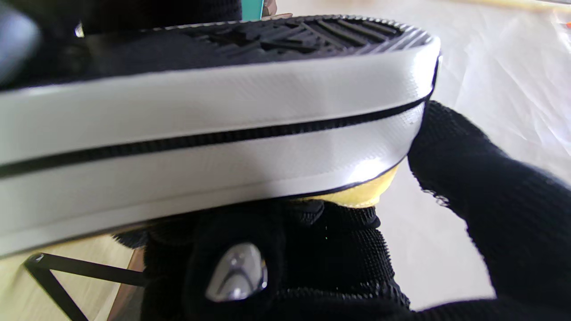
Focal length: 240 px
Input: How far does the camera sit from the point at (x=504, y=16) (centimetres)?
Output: 74.8 centimetres
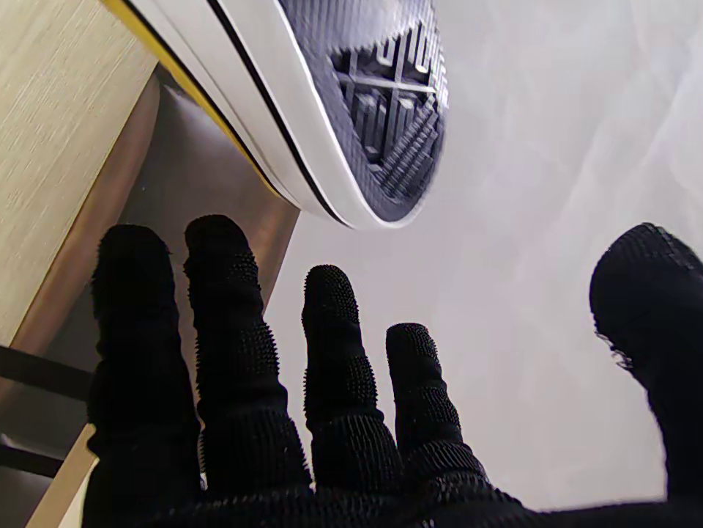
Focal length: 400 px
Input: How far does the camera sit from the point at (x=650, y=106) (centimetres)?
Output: 57.4 centimetres
